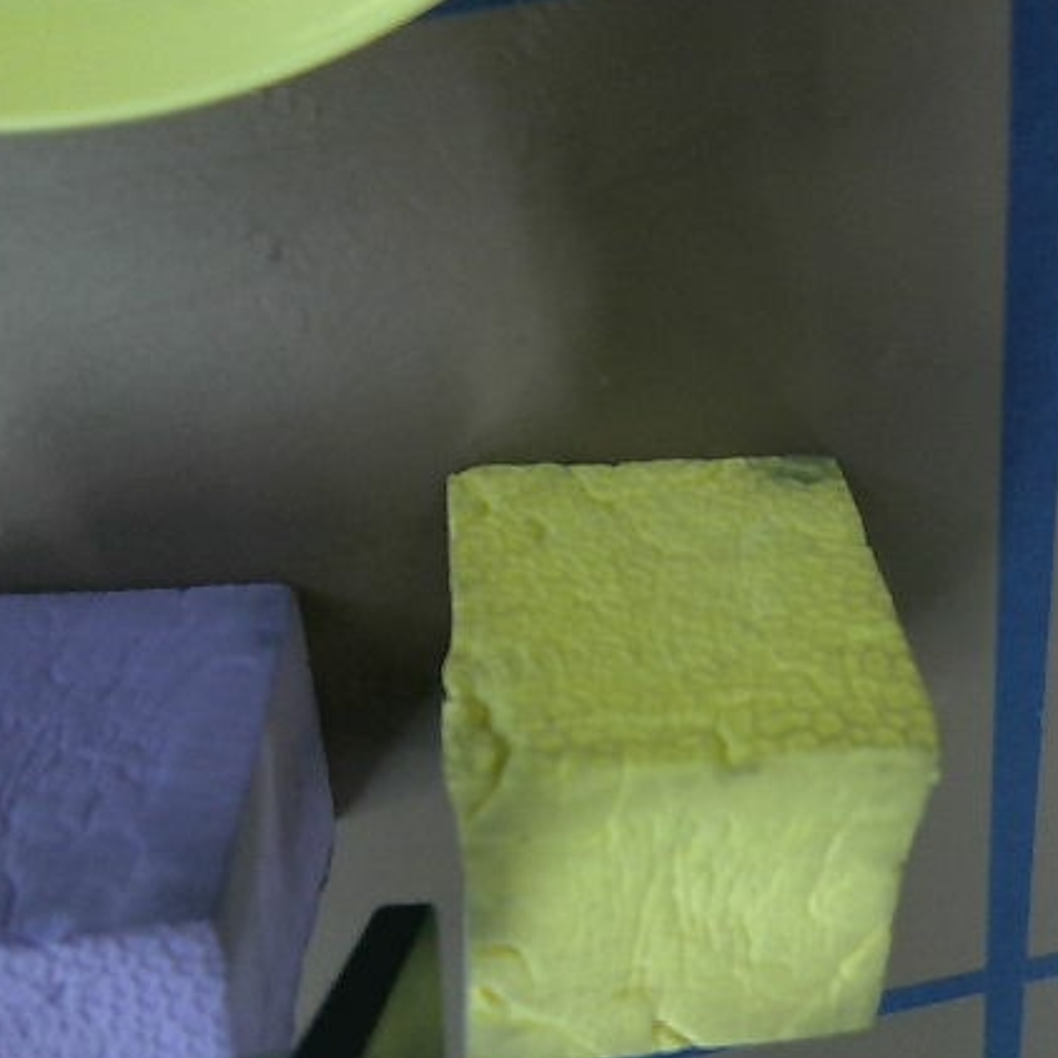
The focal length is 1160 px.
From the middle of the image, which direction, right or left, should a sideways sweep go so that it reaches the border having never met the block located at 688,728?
left
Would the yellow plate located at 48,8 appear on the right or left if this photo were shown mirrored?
right
